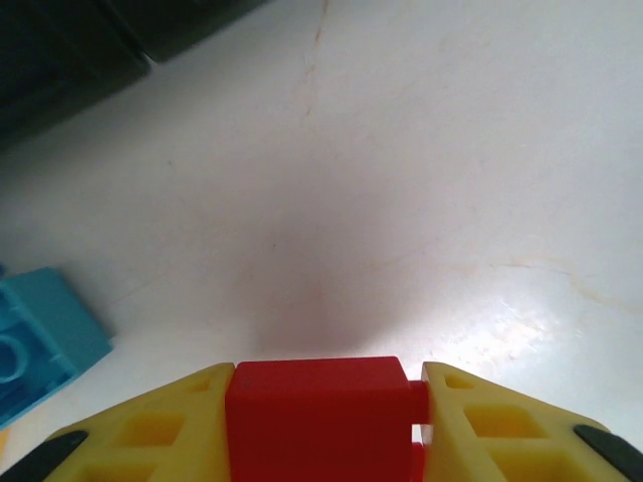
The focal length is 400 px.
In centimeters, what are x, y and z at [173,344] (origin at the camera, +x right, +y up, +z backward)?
(-4.7, -3.3, -12.5)

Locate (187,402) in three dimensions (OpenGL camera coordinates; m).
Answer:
(-0.025, -0.030, -0.074)

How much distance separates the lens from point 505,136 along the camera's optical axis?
11.9cm

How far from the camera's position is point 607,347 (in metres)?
0.128

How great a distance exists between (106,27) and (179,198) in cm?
5.1

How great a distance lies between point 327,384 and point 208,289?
0.058 metres

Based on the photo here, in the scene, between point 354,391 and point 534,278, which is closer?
point 354,391

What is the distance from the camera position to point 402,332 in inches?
4.96

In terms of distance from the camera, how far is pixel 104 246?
121 millimetres

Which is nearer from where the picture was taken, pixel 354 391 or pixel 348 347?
pixel 354 391

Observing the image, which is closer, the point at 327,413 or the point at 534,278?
the point at 327,413

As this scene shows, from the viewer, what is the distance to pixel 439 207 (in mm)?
121

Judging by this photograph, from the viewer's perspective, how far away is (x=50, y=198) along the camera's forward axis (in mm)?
119

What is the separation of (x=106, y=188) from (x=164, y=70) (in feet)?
0.128

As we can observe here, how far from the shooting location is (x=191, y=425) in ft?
0.217

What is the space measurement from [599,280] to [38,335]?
16.6 centimetres

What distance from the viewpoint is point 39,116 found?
3.49 inches
